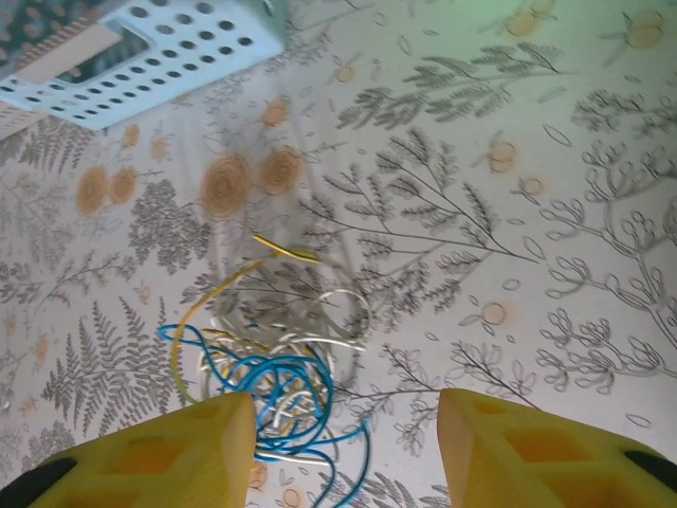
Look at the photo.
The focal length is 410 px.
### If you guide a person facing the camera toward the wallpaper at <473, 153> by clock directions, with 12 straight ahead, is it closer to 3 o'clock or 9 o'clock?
9 o'clock

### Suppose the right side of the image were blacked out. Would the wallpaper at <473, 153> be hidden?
yes

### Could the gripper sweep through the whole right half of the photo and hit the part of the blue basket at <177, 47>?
no

